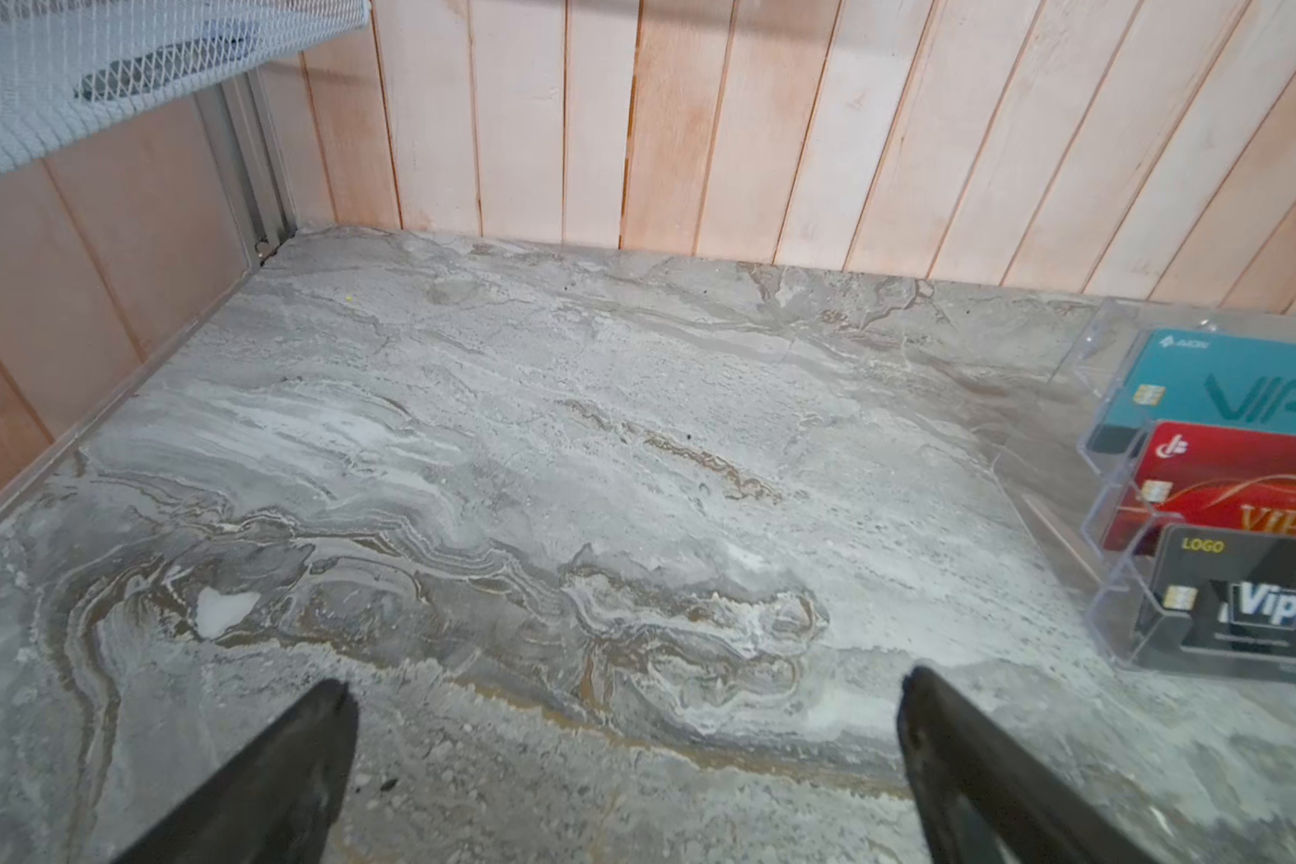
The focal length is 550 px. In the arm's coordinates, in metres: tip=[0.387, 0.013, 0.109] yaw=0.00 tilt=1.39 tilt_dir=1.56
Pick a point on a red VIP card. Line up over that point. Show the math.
Red VIP card: at (1228, 478)
Where the gripper would land: below the image
Offset right in the image ≈ 0.242 m
Offset up in the image ≈ 0.105 m
Image right, in the arm's axes = (cos(yaw), sin(yaw)) = (cos(0.00), sin(0.00)) = (1.000, 0.000)
Image up, in the arm's axes = (-sin(yaw), cos(yaw)) = (0.000, 1.000)
Move = offset right * image right + offset up * image up = 0.242 * (1.000, 0.000) + 0.105 * (0.000, 1.000) = (0.242, 0.105) m
Goal = tip + move = (0.387, 0.013) + (0.242, 0.105) = (0.629, 0.118) m
Distance to move = sqrt(0.242^2 + 0.105^2) = 0.264 m
Already lined up (within 0.02 m)? 0.264 >= 0.02, so no
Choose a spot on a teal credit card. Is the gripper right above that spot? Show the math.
Teal credit card: at (1201, 378)
Where the gripper would land: below the image
Offset right in the image ≈ 0.235 m
Offset up in the image ≈ 0.130 m
Image right, in the arm's axes = (cos(yaw), sin(yaw)) = (cos(0.00), sin(0.00)) = (1.000, 0.000)
Image up, in the arm's axes = (-sin(yaw), cos(yaw)) = (0.000, 1.000)
Move = offset right * image right + offset up * image up = 0.235 * (1.000, 0.000) + 0.130 * (0.000, 1.000) = (0.235, 0.130) m
Goal = tip + move = (0.387, 0.013) + (0.235, 0.130) = (0.622, 0.143) m
Distance to move = sqrt(0.235^2 + 0.130^2) = 0.269 m
Lined up (within 0.02 m)? 0.269 >= 0.02, so no
